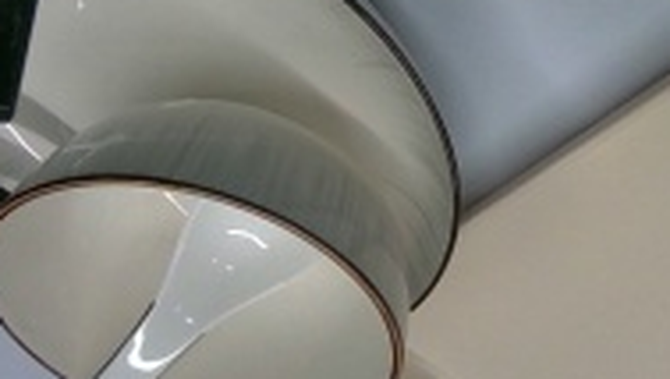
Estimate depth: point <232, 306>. ~10.0 in
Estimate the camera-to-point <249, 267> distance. ~9.9 in
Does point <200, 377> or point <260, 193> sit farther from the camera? point <200, 377>
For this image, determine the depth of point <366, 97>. ~9.2 in
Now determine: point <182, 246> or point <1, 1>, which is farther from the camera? point <182, 246>
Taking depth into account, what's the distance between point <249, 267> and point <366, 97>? ~2.6 in
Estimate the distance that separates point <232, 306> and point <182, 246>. ~1.0 in
